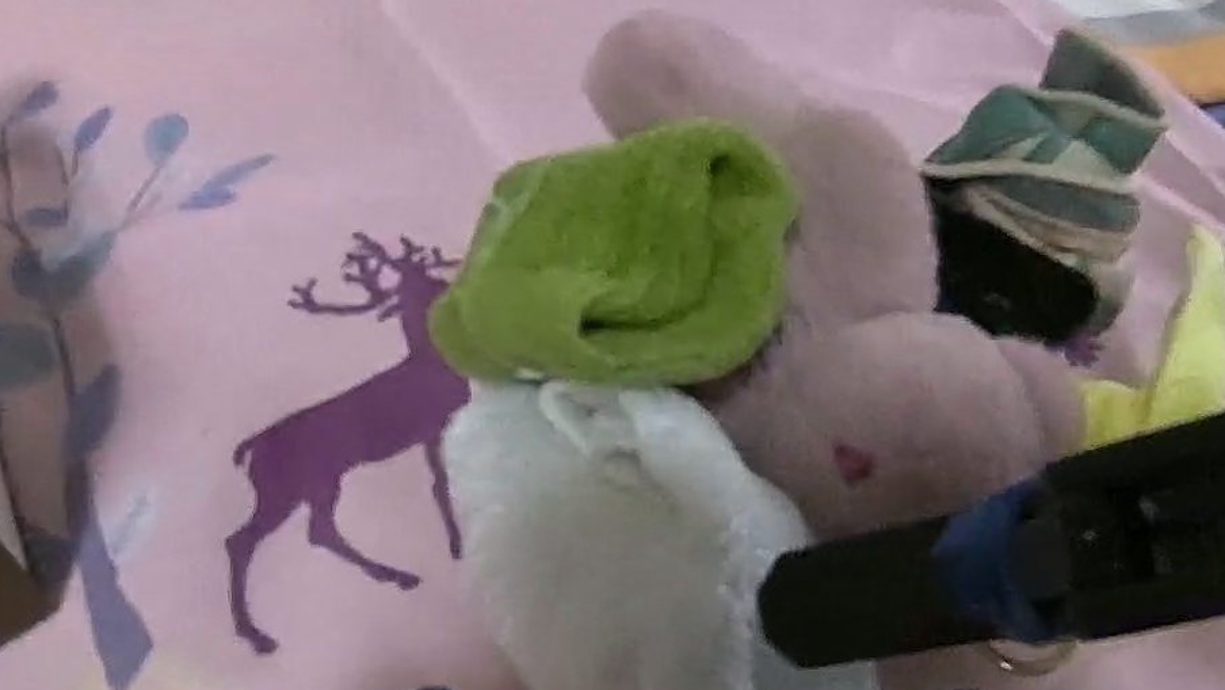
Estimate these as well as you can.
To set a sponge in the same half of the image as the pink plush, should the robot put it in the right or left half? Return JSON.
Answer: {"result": "right"}
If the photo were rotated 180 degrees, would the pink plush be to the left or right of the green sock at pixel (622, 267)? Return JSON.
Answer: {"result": "left"}
